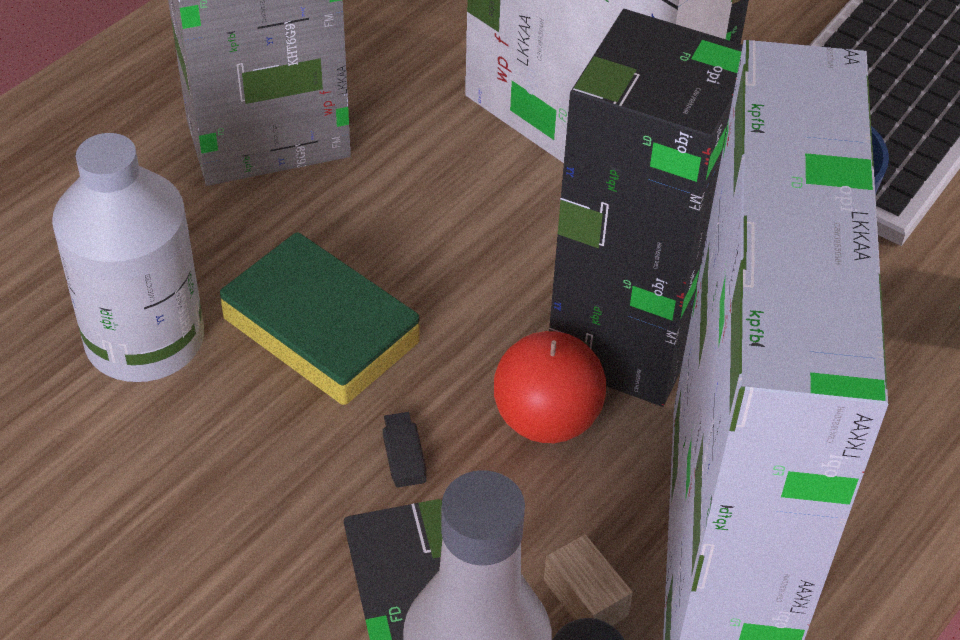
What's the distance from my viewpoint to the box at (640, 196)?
about 792 mm

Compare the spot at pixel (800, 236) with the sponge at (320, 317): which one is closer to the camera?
the spot at pixel (800, 236)

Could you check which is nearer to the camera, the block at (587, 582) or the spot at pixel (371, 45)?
the block at (587, 582)

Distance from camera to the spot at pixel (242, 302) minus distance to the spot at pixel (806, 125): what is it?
about 247 mm

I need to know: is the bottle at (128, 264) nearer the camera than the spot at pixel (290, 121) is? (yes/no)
yes

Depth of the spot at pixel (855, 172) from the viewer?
about 649 mm

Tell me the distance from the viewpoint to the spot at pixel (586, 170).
about 795 mm

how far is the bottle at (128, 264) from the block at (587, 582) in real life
about 285 mm

